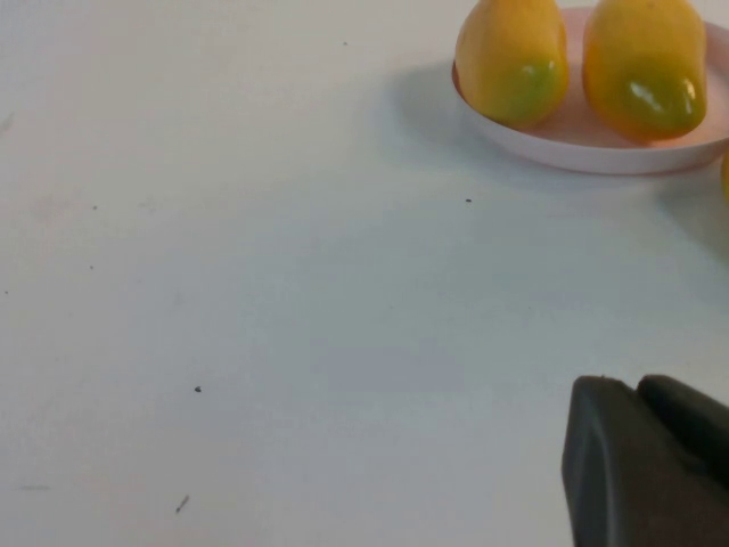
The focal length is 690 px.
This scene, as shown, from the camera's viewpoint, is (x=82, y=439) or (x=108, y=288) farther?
(x=108, y=288)

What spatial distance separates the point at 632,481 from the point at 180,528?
19.6cm

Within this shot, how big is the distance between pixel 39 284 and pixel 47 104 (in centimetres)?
19.9

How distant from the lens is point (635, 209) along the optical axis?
0.349 meters

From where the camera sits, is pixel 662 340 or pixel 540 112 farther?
pixel 540 112

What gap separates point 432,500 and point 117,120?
340mm

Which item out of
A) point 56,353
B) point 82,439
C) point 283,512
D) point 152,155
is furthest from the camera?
point 152,155

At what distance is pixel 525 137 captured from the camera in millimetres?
369

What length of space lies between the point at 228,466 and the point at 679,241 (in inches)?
9.02

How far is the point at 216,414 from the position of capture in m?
0.272

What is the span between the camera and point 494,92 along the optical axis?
367 mm

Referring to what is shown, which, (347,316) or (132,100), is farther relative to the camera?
(132,100)

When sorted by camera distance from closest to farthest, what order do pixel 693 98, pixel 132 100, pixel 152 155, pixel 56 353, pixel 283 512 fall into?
1. pixel 283 512
2. pixel 56 353
3. pixel 693 98
4. pixel 152 155
5. pixel 132 100

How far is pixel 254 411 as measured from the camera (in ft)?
0.892

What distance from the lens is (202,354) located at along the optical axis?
0.973 feet

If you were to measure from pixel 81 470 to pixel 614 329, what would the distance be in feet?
0.713

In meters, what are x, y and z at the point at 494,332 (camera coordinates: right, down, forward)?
(0.057, 0.018, 0.293)

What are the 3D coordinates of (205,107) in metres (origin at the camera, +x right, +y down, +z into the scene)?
(-0.103, -0.121, 0.462)

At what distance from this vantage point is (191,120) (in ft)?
1.480

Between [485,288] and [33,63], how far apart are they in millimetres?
418

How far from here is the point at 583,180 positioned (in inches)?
14.54

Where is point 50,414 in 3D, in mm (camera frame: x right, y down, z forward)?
(-124, 50, 279)

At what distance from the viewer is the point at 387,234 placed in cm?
34.9
